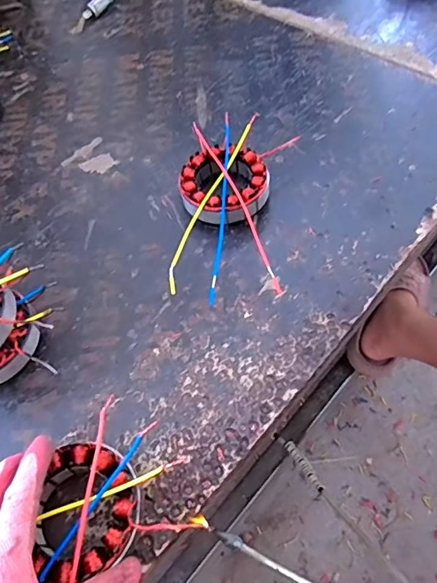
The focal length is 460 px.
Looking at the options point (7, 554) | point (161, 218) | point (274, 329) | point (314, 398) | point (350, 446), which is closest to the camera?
point (7, 554)

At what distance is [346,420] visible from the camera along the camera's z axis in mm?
877

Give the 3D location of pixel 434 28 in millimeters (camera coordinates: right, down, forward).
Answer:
(277, -337, 586)

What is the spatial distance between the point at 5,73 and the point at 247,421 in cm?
57.2

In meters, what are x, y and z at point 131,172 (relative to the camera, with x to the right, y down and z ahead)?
(-0.095, -0.130, 0.502)

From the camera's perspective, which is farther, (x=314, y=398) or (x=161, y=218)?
(x=314, y=398)

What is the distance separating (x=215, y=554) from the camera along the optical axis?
778mm

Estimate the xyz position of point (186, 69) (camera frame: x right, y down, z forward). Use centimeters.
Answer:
(-4.0, -28.3, 58.6)

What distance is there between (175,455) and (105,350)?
107 mm

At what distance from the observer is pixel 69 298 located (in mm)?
418

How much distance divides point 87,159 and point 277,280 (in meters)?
0.269

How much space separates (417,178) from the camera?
455 mm

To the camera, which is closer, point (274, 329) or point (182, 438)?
point (182, 438)

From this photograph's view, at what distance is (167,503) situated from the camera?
321 mm

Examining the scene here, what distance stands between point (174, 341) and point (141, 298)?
5.5 centimetres

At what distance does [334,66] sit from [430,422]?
2.153 ft

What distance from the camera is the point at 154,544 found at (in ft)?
1.013

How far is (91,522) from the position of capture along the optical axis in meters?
0.318

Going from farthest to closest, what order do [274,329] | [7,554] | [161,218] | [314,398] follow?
[314,398], [161,218], [274,329], [7,554]

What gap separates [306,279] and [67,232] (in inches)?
9.55

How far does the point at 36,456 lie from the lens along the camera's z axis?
11.39 inches

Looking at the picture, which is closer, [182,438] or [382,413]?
[182,438]

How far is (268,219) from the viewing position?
0.450 meters
